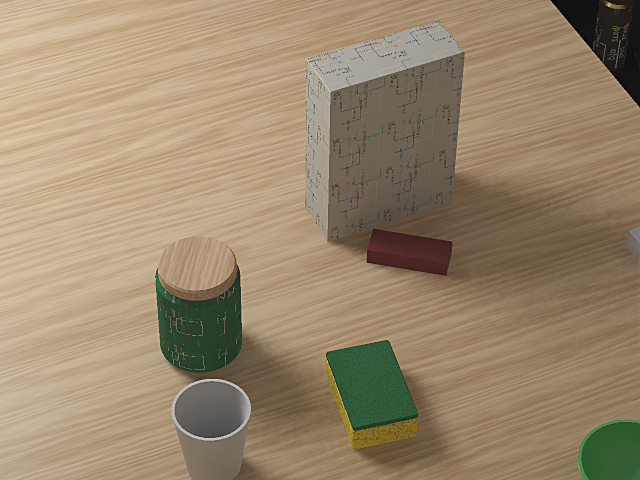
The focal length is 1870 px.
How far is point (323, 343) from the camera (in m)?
2.00
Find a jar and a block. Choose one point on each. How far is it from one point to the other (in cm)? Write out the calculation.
Jar: pixel (199, 304), depth ≈ 189.3 cm
Block: pixel (409, 252), depth ≈ 207.1 cm
Gap across the image ≈ 22.7 cm
Depth gap = 207.1 - 189.3 = 17.8 cm
Distance = √(gap across the image² + depth gap²) = √(22.7² + 17.8²) = 28.8 cm
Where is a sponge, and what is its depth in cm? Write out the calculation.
Position in the image: (371, 394)
Edges: (337, 406), (404, 381)
Span in pixels = √((404 - 337)² + (406 - 381)²) = 72 px
True span ≈ 7.4 cm
Distance from the camera = focal length × true span / span in pixels = 1870 × 7.4 / 72 = 192.2 cm
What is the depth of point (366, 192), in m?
2.08
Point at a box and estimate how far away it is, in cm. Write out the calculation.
Position in the image: (382, 129)
Edges: (306, 130), (457, 131)
Span in pixels = √((457 - 306)² + (131 - 130)²) = 151 px
True span ≈ 17.0 cm
Distance from the camera = focal length × true span / span in pixels = 1870 × 17.0 / 151 = 210.5 cm
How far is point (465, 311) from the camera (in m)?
2.04
